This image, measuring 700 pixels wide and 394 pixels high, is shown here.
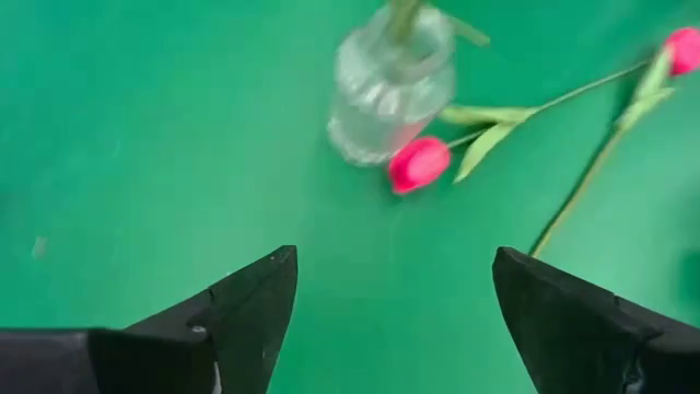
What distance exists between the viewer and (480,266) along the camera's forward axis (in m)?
0.258

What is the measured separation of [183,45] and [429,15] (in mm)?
185

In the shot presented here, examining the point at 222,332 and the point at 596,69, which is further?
the point at 596,69

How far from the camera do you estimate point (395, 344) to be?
23.0 centimetres

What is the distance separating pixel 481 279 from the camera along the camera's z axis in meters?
0.256

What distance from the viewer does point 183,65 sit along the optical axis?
0.258m

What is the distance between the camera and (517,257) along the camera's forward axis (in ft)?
0.309

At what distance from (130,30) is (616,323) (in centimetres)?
32.3

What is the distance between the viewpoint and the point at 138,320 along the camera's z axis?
0.203 m

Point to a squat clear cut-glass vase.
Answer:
(392, 82)

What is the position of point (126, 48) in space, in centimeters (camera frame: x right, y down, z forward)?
(-16.4, -10.9, 25.2)

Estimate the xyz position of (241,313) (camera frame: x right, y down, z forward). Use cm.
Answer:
(-2.3, 2.3, 7.3)

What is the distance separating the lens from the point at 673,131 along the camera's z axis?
0.350 m

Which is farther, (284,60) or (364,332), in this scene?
(284,60)

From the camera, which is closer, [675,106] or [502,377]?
[502,377]

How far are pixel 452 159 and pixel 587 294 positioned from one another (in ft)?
0.700

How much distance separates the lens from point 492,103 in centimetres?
30.8

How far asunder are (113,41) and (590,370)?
32.2 cm
